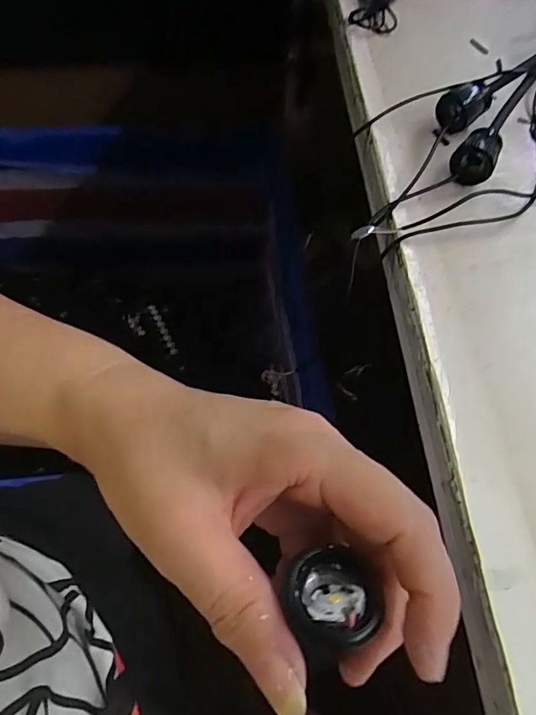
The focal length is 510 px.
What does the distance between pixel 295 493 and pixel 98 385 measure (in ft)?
0.259

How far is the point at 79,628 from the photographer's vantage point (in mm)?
260

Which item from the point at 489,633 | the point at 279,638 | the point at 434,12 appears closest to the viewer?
the point at 279,638

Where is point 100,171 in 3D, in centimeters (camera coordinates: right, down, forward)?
(-29.9, -33.3, 90.5)

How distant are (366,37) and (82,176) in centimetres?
62.4

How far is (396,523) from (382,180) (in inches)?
10.97

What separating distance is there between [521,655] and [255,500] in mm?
145

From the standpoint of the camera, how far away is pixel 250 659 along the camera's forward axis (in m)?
0.135

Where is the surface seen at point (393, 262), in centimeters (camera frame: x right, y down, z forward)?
(7.9, -6.0, 31.9)

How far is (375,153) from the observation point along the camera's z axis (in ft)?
1.204

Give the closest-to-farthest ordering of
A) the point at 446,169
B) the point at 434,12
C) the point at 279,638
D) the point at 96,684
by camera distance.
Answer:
the point at 279,638 < the point at 96,684 < the point at 446,169 < the point at 434,12

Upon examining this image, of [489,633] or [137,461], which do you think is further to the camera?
[489,633]

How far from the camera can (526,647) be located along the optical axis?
0.207 metres

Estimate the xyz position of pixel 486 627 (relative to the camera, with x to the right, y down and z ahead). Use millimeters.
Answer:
(91, 113, 213)

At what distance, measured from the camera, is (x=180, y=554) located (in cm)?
13.8

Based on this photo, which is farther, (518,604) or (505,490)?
(505,490)

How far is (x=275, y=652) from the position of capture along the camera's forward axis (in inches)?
5.26

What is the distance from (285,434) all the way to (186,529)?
0.038m

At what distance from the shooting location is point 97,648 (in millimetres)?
256

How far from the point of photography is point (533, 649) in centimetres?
20.7

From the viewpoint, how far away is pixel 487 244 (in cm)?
31.9

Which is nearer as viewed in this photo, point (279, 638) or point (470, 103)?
point (279, 638)

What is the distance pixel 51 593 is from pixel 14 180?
2.796 ft
